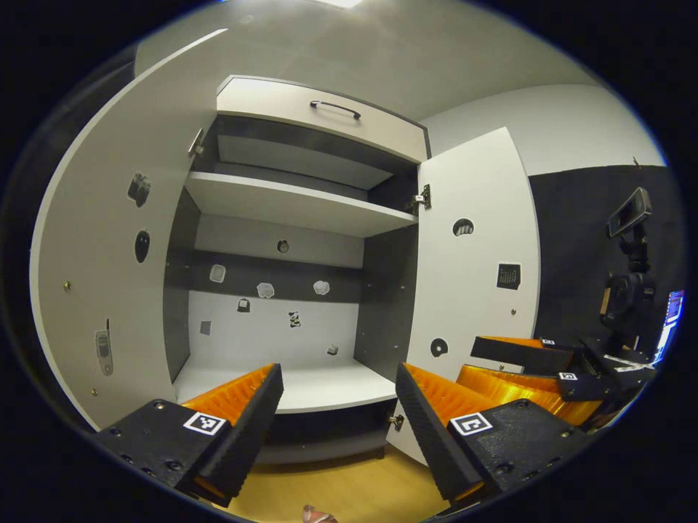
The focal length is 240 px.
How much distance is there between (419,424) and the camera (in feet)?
0.275

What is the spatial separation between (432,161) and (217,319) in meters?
0.724

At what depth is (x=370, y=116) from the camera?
0.431 m

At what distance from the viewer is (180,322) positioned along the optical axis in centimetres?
42.9

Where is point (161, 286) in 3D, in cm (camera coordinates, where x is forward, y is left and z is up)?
(26.3, 27.9, -4.2)

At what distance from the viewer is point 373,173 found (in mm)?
593

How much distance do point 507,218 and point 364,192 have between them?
0.511 m

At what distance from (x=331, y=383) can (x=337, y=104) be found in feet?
2.365

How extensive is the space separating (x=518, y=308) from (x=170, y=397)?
563mm

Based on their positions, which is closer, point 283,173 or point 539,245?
point 539,245

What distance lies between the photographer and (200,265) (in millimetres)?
549

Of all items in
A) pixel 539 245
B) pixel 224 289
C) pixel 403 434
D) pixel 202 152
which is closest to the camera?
pixel 539 245

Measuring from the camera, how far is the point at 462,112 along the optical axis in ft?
4.435

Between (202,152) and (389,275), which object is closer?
(202,152)

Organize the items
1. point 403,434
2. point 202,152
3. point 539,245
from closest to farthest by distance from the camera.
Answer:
1. point 539,245
2. point 202,152
3. point 403,434

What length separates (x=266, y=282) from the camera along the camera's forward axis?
0.629 metres

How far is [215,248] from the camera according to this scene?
570mm

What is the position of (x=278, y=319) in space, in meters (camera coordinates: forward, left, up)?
(0.636, 0.204, -0.194)

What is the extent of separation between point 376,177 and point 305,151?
8.85 inches

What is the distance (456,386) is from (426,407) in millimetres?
28

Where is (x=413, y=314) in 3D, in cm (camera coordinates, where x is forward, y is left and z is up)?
(47.3, -13.9, -12.8)

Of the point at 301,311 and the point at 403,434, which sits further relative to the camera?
the point at 301,311

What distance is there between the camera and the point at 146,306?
22.3 cm
